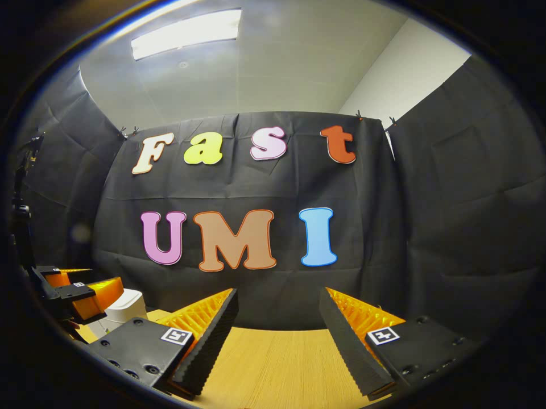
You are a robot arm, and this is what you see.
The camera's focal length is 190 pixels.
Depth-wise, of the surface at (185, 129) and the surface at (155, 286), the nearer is the surface at (155, 286).
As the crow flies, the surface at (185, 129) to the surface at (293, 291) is 1210 mm.
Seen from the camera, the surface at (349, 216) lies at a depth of 795 mm.
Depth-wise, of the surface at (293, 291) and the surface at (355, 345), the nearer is the surface at (355, 345).
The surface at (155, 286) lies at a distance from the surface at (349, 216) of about 1045 mm.
